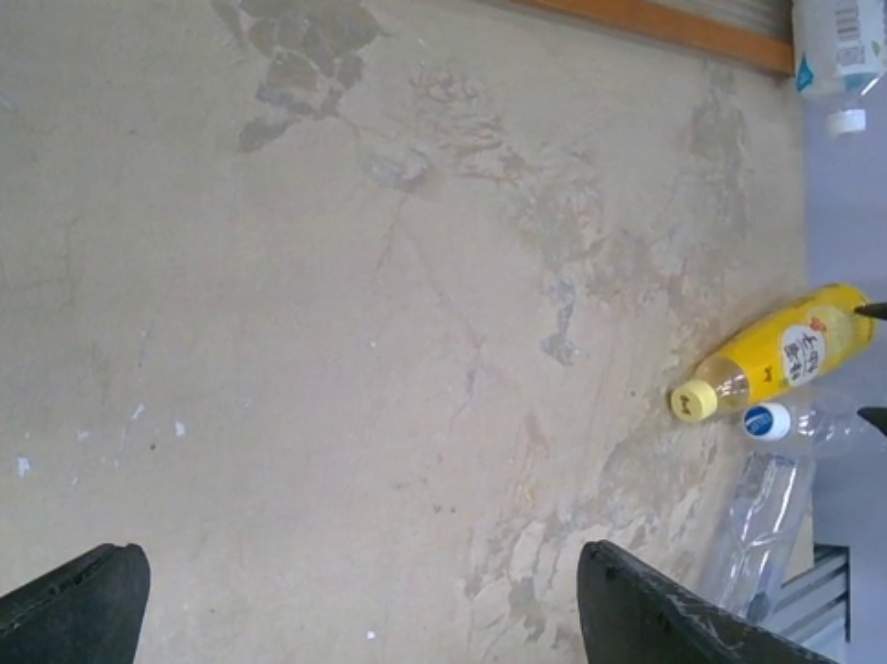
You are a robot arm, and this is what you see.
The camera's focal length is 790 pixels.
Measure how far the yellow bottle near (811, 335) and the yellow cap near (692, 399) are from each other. 0.123 m.
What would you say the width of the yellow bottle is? 0.057 m.
